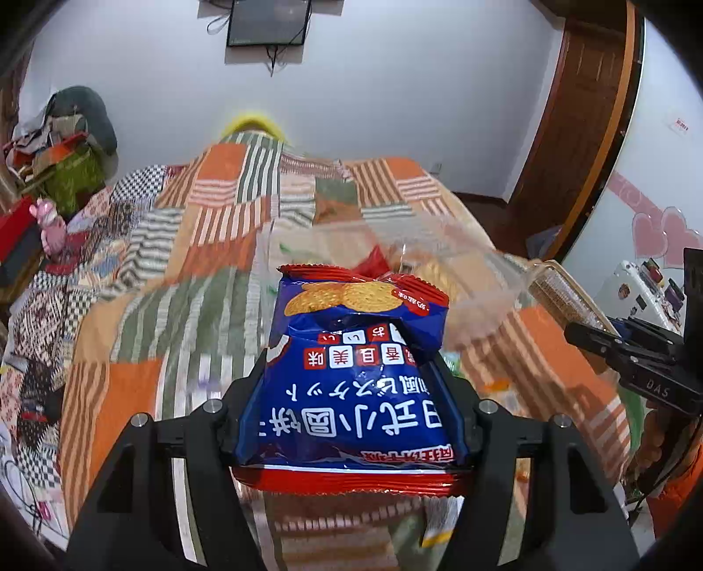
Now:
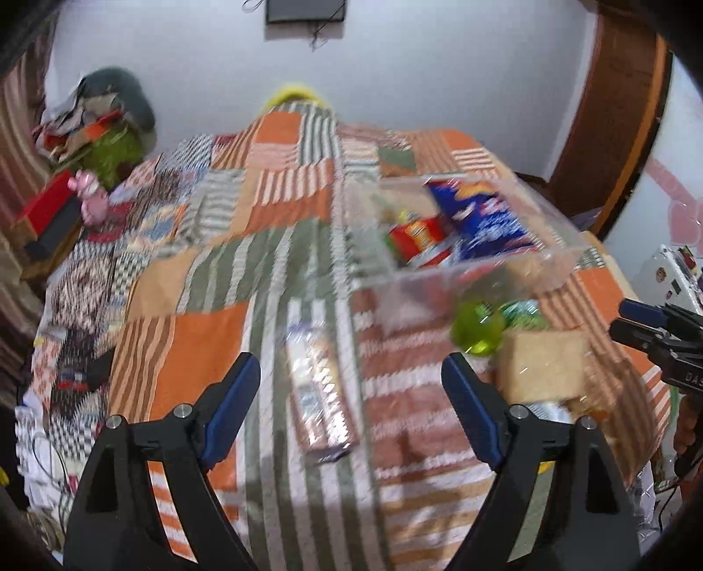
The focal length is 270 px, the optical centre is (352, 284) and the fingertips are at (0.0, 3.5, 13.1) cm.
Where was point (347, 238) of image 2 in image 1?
[263, 288]
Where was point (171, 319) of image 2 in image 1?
[106, 366]
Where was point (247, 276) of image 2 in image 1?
[168, 328]
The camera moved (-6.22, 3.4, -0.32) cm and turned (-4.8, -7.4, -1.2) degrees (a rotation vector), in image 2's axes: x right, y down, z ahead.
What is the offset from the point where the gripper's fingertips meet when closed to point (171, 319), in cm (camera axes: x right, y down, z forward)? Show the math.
Same point in image 1: (106, 366)
Lens distortion: too large to triangulate
Depth ≈ 26.5 cm
Right of the camera ≈ -21.5 cm
Down from the camera ≈ 4.2 cm
From the fingertips = (right, down, depth) - fingertips = (-21.5, 4.2, 26.5) - (0.0, 3.5, 13.1) = (-21.5, 0.7, 13.4) cm
If I closed now, would that point be between the fingertips? no
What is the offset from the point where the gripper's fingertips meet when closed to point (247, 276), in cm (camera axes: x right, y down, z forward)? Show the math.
Same point in image 1: (168, 328)
Lens distortion: too large to triangulate
Depth ≈ 28.9 cm
Right of the camera ≈ -11.9 cm
Down from the camera ≈ -0.9 cm
From the fingertips = (right, down, depth) - fingertips = (-11.9, -0.9, 28.9) - (0.0, 3.5, 13.1) = (-11.9, -4.4, 15.8) cm
If I closed now, would that point be between the fingertips? no
